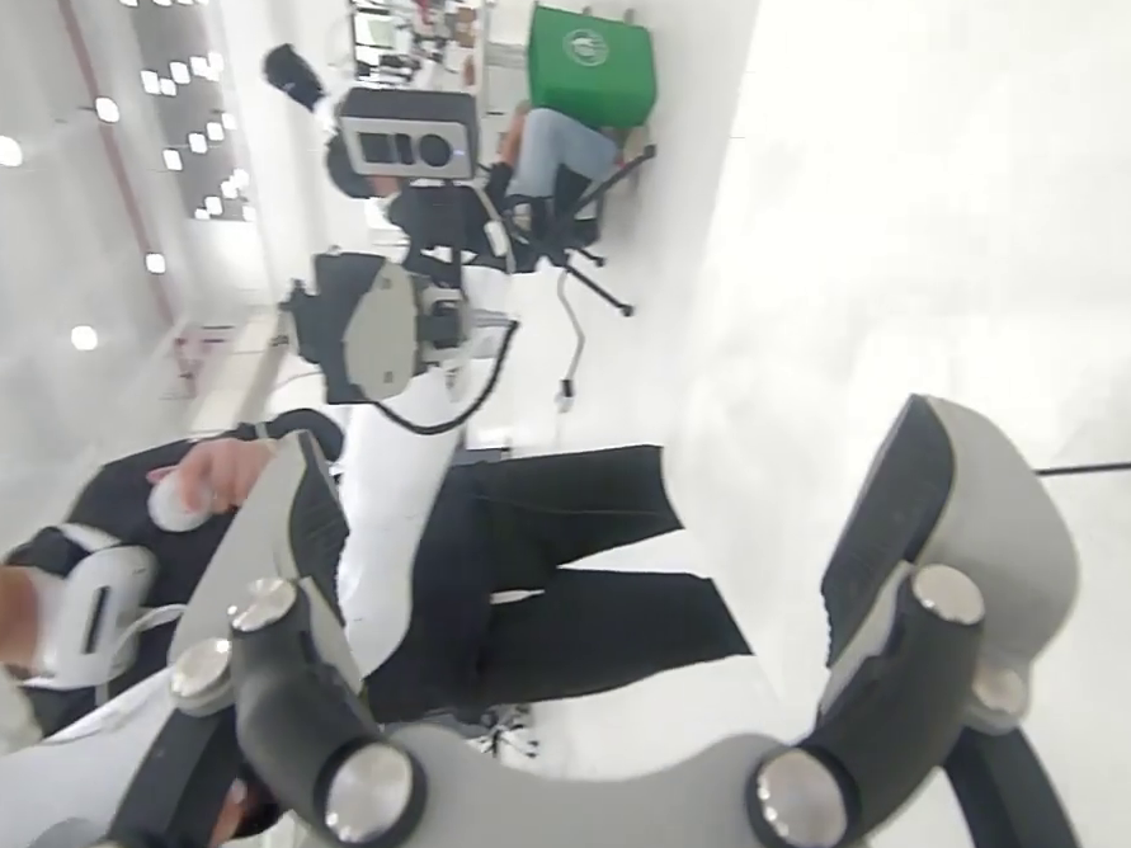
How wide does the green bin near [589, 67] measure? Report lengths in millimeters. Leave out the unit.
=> 486
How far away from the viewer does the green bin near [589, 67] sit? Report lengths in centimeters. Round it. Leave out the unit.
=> 206
